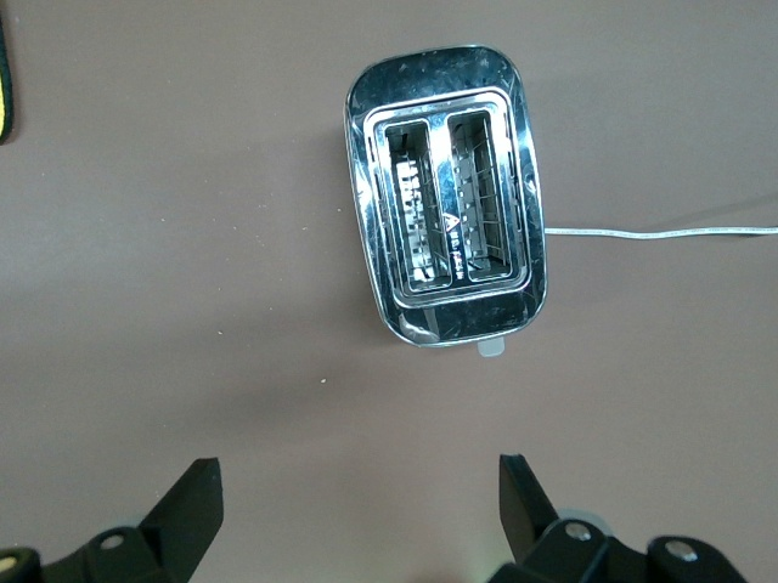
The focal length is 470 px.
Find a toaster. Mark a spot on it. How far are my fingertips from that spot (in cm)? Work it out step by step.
Where the fingertips would meet: pixel (361, 464), depth: about 16.4 cm
Toaster: pixel (446, 194), depth: about 39.0 cm
Ahead = object depth - fingertip depth = 39.0 - 16.4 = 22.6 cm
Right of the fingertips: about 5.6 cm
Down from the fingertips: about -14.1 cm
Distance = sqrt(ahead^2 + right^2 + down^2) = sqrt(22.6^2 + 5.6^2 + (-14.1)^2) = 27.2 cm
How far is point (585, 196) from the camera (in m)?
0.57
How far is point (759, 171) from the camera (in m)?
0.56
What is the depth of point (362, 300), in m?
0.59
